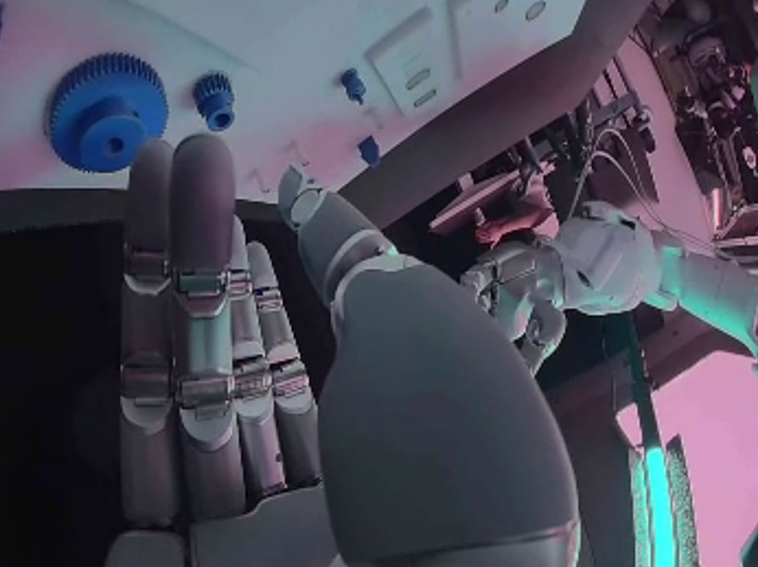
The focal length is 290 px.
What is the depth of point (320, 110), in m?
0.210
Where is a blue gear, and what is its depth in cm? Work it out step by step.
Position in the image: (215, 99)
Endpoints: (207, 78), (225, 130)
Size in the image = √((225 − 207)² + (130 − 78)²) = 55 px
Physical size ≈ 2.6 cm
Depth = focal length × physical size / size in the image = 290 × 2.6 / 55 = 13.7 cm
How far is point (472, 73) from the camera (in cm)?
23.8
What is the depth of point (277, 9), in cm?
10.6
